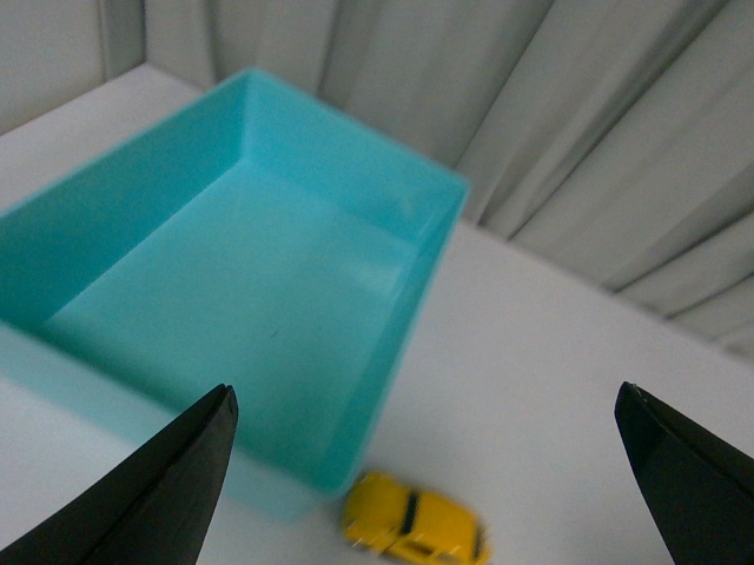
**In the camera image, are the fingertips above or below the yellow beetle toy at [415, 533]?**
In the camera image, the fingertips are above the yellow beetle toy at [415, 533].

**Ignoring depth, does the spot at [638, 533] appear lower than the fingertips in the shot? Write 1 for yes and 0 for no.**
1.

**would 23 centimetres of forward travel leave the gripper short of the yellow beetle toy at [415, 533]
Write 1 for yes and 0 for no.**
0

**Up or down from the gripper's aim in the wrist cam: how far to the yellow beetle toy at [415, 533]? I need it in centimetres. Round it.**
Target offset 20 centimetres down.

